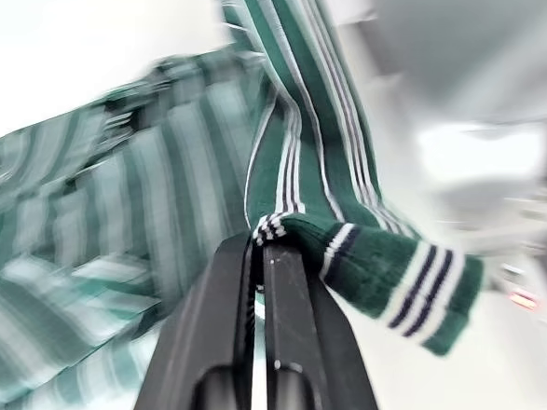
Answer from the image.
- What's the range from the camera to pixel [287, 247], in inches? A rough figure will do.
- ~3 in
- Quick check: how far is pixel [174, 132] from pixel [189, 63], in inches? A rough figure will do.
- ~3 in
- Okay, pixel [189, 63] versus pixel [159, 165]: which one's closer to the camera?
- Pixel [159, 165]
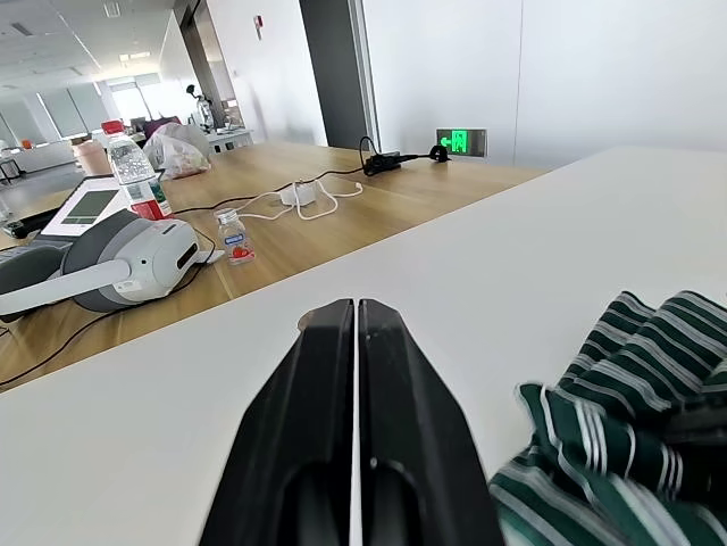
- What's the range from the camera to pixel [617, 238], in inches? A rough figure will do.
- ~17 in
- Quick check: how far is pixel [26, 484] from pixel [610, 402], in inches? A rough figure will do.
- ~17 in
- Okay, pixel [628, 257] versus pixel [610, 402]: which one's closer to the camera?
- Pixel [610, 402]
